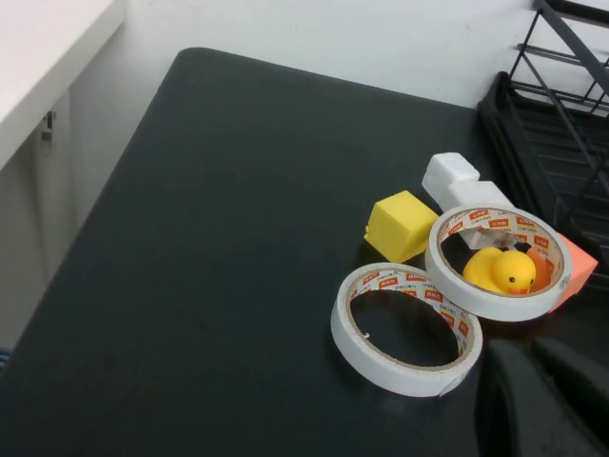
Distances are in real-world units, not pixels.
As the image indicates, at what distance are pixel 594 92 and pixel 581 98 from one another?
15mm

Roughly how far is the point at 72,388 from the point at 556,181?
18.36 inches

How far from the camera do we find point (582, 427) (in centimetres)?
8.0

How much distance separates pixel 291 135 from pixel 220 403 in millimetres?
298

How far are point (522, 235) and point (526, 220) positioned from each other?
0.013 meters

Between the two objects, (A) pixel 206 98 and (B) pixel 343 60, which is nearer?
(A) pixel 206 98

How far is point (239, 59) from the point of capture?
0.645m

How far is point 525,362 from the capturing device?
99mm

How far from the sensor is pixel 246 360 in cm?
33.8

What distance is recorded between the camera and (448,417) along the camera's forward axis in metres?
0.336

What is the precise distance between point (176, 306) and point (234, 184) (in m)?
0.140

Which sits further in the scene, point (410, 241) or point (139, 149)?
point (139, 149)

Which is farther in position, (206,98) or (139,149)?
(206,98)

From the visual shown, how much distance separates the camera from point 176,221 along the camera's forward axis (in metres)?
0.418

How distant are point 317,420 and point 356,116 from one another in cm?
36.4

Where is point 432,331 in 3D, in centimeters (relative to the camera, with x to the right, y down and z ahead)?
(8.8, 6.4, 38.5)

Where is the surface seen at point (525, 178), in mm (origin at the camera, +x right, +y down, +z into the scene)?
(206, -53, 532)

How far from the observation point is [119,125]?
73.6 cm

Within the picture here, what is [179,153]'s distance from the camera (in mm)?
484

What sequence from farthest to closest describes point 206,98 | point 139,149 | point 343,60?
1. point 343,60
2. point 206,98
3. point 139,149

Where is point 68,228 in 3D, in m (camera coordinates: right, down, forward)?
(-0.330, -0.010, 0.820)

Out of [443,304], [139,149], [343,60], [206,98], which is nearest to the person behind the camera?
[443,304]

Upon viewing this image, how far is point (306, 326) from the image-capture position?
0.367m
